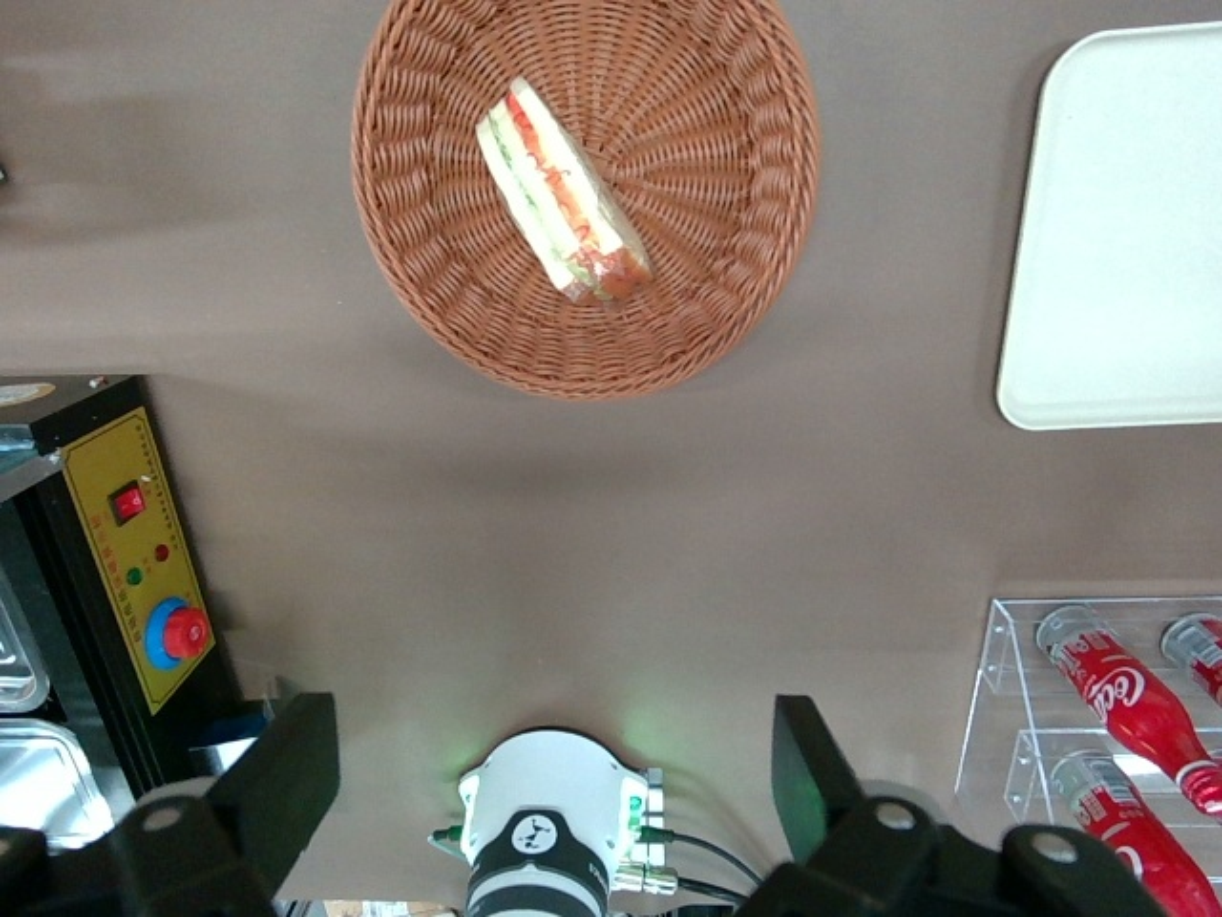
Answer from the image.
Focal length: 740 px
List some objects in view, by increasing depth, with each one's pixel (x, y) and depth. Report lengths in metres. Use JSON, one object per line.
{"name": "wrapped sandwich", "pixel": [589, 249], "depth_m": 0.413}
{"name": "brown wicker basket", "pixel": [699, 117], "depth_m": 0.483}
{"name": "white tray", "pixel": [1116, 298], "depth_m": 0.530}
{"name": "red soda bottle", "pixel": [1129, 700], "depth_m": 0.548}
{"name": "red soda bottle", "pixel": [1098, 793], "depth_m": 0.579}
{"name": "clear acrylic rack", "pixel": [1026, 717], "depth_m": 0.686}

